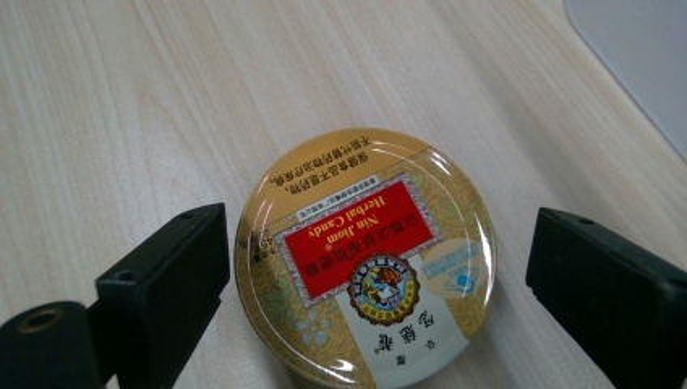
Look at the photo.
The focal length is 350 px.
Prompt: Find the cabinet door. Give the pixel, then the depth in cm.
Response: I can't see the cabinet door here.

